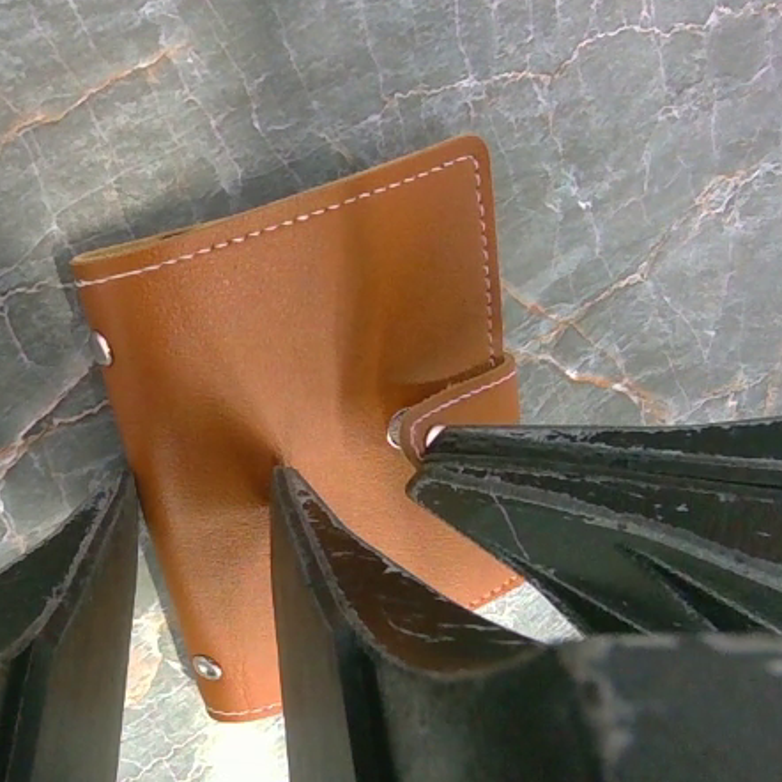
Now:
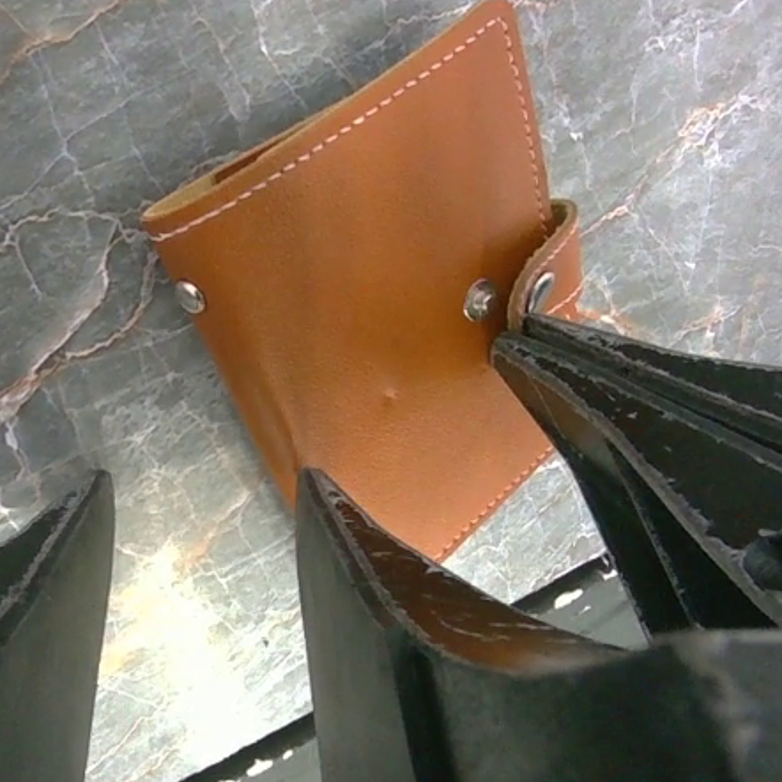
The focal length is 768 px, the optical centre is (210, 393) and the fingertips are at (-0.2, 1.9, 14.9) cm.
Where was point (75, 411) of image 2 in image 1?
[62, 475]
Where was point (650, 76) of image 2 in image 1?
[663, 145]
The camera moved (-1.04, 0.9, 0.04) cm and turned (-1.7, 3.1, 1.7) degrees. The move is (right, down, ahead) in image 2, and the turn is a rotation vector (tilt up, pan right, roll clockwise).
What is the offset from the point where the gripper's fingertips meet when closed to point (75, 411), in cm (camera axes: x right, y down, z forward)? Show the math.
Same point in image 1: (62, 475)
Lens distortion: small
With the camera's turn undone = (62, 475) rotated by (1.7, -3.1, -1.7) degrees = (21, 458)
Parallax in x = 21 - 75 = -54 px
Pixels from centre = 21 - 210 = -189 px
Depth = (focal length · move right - pixels from centre · move ahead) / parallax = (768 · (-1.04) - (-189) · 0.04) / (-54) = (-798.72 - (-7.56)) / (-54) = -791.16 / (-54) = 14.7 cm
Right of the camera = (x - centre x) · depth / focal length = (75 - 210) · 14.7 / 768 = -2.6 cm
Down from the camera = (y - centre y) · depth / focal length = (411 - 393) · 14.7 / 768 = 0.3 cm
Offset = (right, down, depth) - fingertips = (-2.6, 0.3, 14.7) - (-0.2, 1.9, 14.9) = (-2.4, -1.6, -0.2) cm
Is that point where the fingertips would close? maybe
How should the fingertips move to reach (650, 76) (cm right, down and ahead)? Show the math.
Same point in image 1: (663, 145)
Lens distortion: small
With the camera's turn undone = (663, 145) rotated by (1.7, -3.1, -1.7) degrees = (605, 115)
Parallax in x = 605 - 650 = -45 px
Pixels from centre = 605 - 210 = 395 px
Depth = (focal length · move right - pixels from centre · move ahead) / parallax = (768 · (-1.04) - 395 · 0.04) / (-45) = (-798.72 - 15.8) / (-45) = -814.52 / (-45) = 18.1 cm
Right of the camera ≈ 10.5 cm
Down from the camera ≈ -7.6 cm
Offset = (right, down, depth) - fingertips = (10.5, -7.6, 18.1) - (-0.2, 1.9, 14.9) = (10.7, -9.5, 3.2) cm
Is that point where the fingertips would close? no
